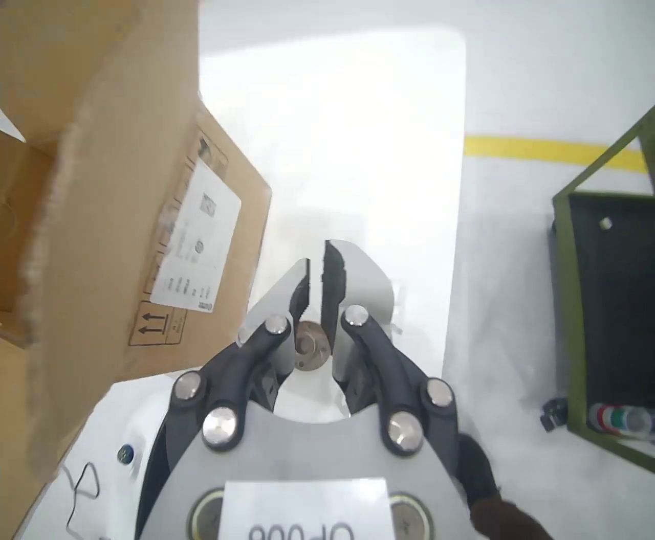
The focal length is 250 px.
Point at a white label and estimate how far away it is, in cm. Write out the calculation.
Pixel: (190, 274)
Opposite edges: (180, 307), (218, 176)
Span in the image = sqrt((218 - 180)^2 + (307 - 176)^2) = 136 px
Physical span ≈ 13.0 cm
Distance = focal length * physical span / span in the image = 250 * 13.0 / 136 = 23.9 cm
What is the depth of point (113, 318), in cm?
14.3
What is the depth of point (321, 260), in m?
0.31
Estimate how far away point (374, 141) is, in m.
0.33
